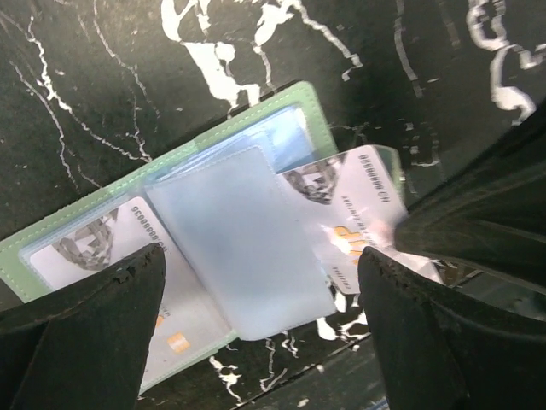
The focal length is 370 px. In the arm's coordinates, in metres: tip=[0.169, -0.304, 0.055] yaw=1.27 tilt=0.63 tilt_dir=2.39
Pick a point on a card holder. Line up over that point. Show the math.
Card holder: pixel (223, 209)
Spot straight below the gripper: (247, 234)
Gap right in the image ≈ -0.010 m
Gap up in the image ≈ 0.013 m
Image right, in the arm's axes = (cos(yaw), sin(yaw)) = (cos(1.27), sin(1.27)) = (0.296, 0.955)
Image up, in the arm's axes = (-sin(yaw), cos(yaw)) = (-0.955, 0.296)
Move = gap right × image right + gap up × image up = -0.010 × (0.296, 0.955) + 0.013 × (-0.955, 0.296) = (-0.015, -0.006) m
New position = tip + move = (0.169, -0.304) + (-0.015, -0.006) = (0.154, -0.310) m
Distance to move = √((-0.015)² + (-0.006)²) = 0.016 m
Lined up already (within 0.02 m)? 0.016 < 0.02, so yes
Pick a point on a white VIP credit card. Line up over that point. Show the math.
White VIP credit card: pixel (339, 188)
Spot straight below the gripper: (247, 234)
Gap right in the image ≈ 0.037 m
Gap up in the image ≈ 0.023 m
Image right, in the arm's axes = (cos(yaw), sin(yaw)) = (cos(1.27), sin(1.27)) = (0.296, 0.955)
Image up, in the arm's axes = (-sin(yaw), cos(yaw)) = (-0.955, 0.296)
Move = gap right × image right + gap up × image up = 0.037 × (0.296, 0.955) + 0.023 × (-0.955, 0.296) = (-0.011, 0.042) m
New position = tip + move = (0.169, -0.304) + (-0.011, 0.042) = (0.158, -0.262) m
Distance to move = √((-0.011)² + 0.042²) = 0.043 m
Lined up already (within 0.02 m)? 0.043 ≥ 0.02, so no
